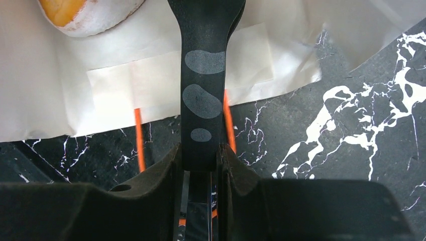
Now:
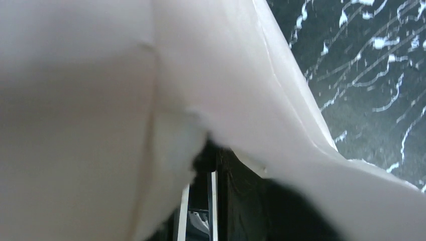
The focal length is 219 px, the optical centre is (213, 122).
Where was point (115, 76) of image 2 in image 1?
out of view
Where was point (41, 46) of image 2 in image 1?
out of view
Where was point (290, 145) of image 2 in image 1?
out of view
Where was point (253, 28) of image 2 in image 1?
out of view
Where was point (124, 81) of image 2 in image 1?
out of view
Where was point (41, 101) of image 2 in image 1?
out of view
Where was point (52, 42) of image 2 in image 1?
out of view
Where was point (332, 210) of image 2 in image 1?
on the gripper
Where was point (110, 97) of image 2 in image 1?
out of view
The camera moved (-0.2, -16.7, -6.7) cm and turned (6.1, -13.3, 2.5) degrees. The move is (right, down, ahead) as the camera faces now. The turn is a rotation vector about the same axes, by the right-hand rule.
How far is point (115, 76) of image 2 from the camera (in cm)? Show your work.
Match in image 1: out of view, so can't triangulate
Estimated depth ≈ 20.6 cm
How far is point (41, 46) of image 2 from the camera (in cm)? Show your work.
Match in image 1: out of view, so can't triangulate
Estimated depth ≈ 19.6 cm
